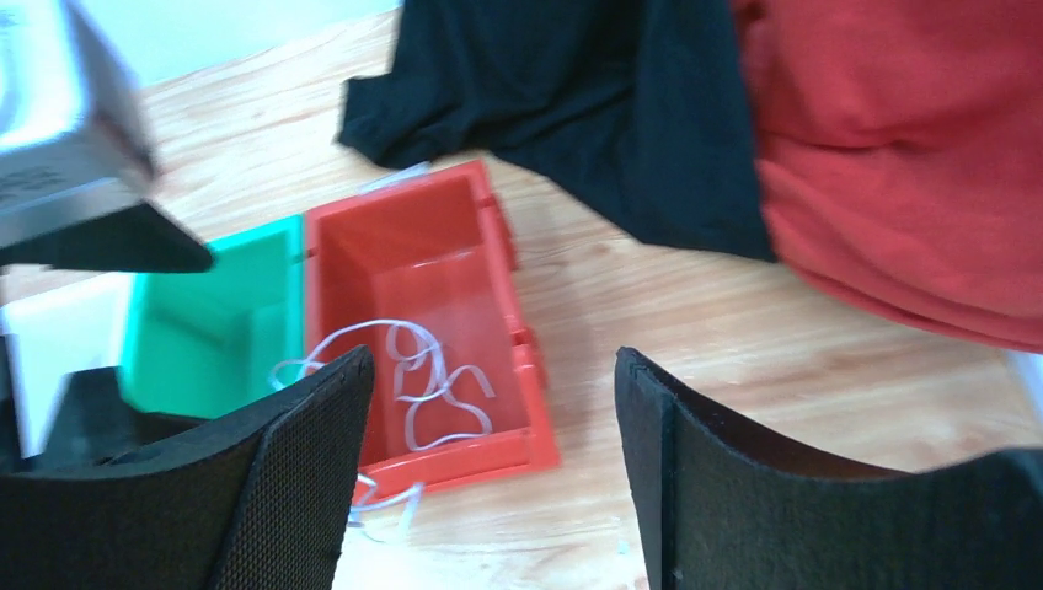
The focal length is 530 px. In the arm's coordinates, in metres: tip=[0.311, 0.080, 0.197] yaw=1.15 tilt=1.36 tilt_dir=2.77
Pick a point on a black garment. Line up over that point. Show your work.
Black garment: at (588, 86)
Spot straight below the gripper: (574, 471)
Error right in the picture ≈ 0.028 m
Error up in the picture ≈ 0.268 m
Picture right, in the arm's axes = (cos(yaw), sin(yaw)) = (cos(1.15), sin(1.15)) = (0.408, 0.913)
Picture up, in the arm's axes = (-sin(yaw), cos(yaw)) = (-0.913, 0.408)
Move = error right · picture right + error up · picture up = 0.028 · (0.408, 0.913) + 0.268 · (-0.913, 0.408) = (-0.233, 0.135) m
Goal = tip + move = (0.311, 0.080) + (-0.233, 0.135) = (0.078, 0.215) m
Distance to move = √((-0.233)² + 0.135²) = 0.269 m
Lined up already (within 0.02 m)? 0.269 ≥ 0.02, so no
